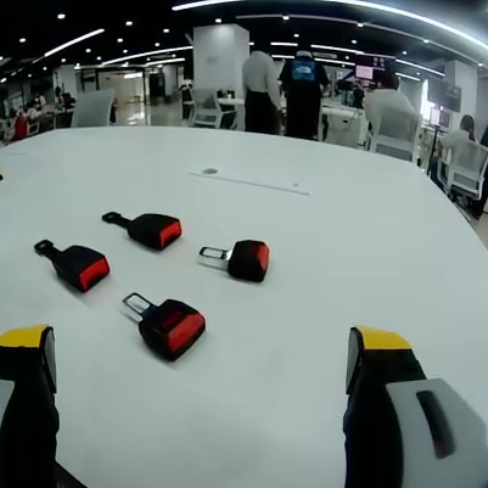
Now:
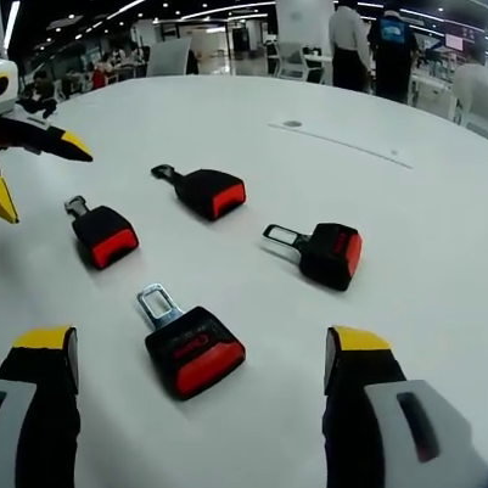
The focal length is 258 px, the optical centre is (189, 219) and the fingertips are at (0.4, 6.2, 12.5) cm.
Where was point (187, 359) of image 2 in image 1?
[172, 327]
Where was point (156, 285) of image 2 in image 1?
[133, 292]
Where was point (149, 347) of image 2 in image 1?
[141, 330]
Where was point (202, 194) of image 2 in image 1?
[150, 231]
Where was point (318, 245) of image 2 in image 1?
[238, 255]
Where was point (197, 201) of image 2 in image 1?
[146, 237]
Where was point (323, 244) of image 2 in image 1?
[241, 253]
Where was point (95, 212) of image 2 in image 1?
[69, 250]
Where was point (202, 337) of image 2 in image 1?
[178, 313]
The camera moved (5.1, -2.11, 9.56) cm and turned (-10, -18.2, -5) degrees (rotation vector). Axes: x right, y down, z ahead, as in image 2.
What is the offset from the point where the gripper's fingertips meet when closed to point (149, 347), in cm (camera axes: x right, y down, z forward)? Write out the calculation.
In image 1: (141, 330)
Lens distortion: significant, but it mostly cancels in the depth
With the camera's turn undone = (141, 330) rotated by (10, 18.2, 5) degrees = (217, 278)
Parallax in y = 278 - 347 = -69 px
Pixels from centre = 278 - 219 = 59 px
Depth = (focal length * move down - pixels from centre * move ahead) / parallax = (258 * (-2.11) - 59 * 9.56) / (-69) = (-544.38 - 564.04) / (-69) = -1108.42 / (-69) = 16.1 cm
Right of the camera: about -2.8 cm
Down from the camera: about 8.8 cm
Offset = (right, down, depth) - fingertips = (-2.8, 8.8, 16.1) - (0.4, 6.2, 12.5) = (-3.2, 2.6, 3.6) cm
Would the fingertips close on that exact spot? no
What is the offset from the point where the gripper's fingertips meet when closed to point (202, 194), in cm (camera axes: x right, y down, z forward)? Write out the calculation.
In image 1: (150, 231)
Lens distortion: small
With the camera's turn undone = (150, 231) rotated by (10, 18.2, 5) degrees = (234, 186)
Parallax in x = 234 - 202 = 32 px
Pixels from centre = 234 - 189 = 45 px
Depth = (focal length * move right - pixels from centre * move ahead) / parallax = (258 * 5.1 - 45 * 9.56) / 32 = (1315.8 - 430.2) / 32 = 885.6 / 32 = 27.7 cm
Right of the camera = (x - centre x) * depth / focal length = (202 - 189) * 27.7 / 258 = 1.4 cm
Down from the camera = (y - centre y) * depth / focal length = (194 - 219) * 27.7 / 258 = -2.7 cm
Offset = (right, down, depth) - fingertips = (1.4, -2.7, 27.7) - (0.4, 6.2, 12.5) = (1.0, -8.9, 15.2) cm
Would the fingertips close on that exact spot? no
